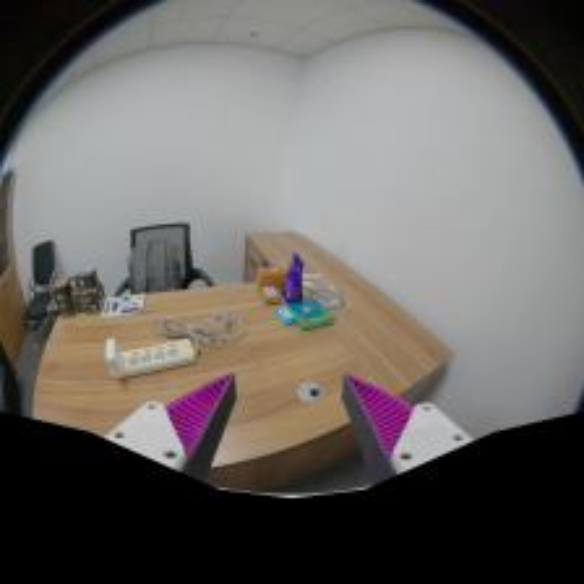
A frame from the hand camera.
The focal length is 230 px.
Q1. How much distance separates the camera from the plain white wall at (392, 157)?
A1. The camera sees the plain white wall at (392, 157) at a depth of 96.3 cm.

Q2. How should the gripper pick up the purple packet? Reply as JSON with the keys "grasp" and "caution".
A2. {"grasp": "close gently on both sides of the upright packet", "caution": "avoid crushing it or knocking the things beside it"}

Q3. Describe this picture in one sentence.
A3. A two-fingered gripper faces a curved wooden desk in a plain white-walled office, with various items on the desk and chairs behind it.

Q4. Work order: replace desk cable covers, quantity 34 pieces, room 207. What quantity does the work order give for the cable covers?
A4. 34 pieces

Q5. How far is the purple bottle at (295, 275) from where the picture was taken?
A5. From where the picture was taken, the purple bottle at (295, 275) is about 88.4 cm away.

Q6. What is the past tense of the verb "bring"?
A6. Brought

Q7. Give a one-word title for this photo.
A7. Office

